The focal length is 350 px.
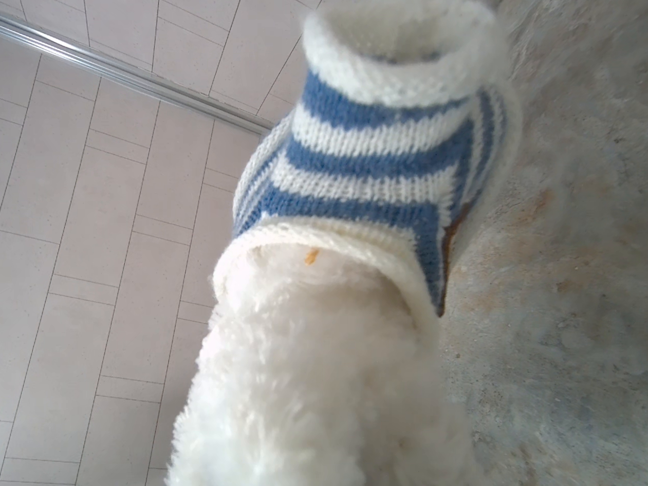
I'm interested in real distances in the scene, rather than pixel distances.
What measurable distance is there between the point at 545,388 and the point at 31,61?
38.48 inches

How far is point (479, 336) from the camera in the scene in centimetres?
29.5

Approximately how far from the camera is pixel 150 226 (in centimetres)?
72.5

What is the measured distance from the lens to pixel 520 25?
35.3 cm

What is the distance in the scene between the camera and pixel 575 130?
28.7cm

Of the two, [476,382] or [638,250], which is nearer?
[638,250]

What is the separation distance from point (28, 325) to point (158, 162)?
16.59 inches

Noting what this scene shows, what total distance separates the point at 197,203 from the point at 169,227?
0.279 feet

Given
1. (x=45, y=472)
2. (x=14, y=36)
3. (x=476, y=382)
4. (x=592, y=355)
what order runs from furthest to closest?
1. (x=14, y=36)
2. (x=45, y=472)
3. (x=476, y=382)
4. (x=592, y=355)

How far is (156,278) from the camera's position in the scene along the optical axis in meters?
0.707

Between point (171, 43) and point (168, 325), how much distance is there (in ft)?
1.779

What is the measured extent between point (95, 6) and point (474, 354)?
2.651ft

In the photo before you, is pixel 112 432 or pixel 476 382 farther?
pixel 112 432

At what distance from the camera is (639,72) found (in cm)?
26.7

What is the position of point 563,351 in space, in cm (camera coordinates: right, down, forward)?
(14.8, 6.6, 24.7)

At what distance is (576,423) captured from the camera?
0.750 ft

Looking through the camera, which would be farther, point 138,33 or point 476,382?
point 138,33

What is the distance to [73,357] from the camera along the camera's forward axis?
23.30 inches

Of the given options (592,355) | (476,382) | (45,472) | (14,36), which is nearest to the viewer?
(592,355)

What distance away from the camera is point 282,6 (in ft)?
2.067

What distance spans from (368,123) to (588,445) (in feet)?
0.790

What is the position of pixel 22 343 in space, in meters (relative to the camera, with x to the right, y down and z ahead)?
(-0.580, 0.178, 0.555)

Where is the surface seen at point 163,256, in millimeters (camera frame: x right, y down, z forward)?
(-361, 29, 723)
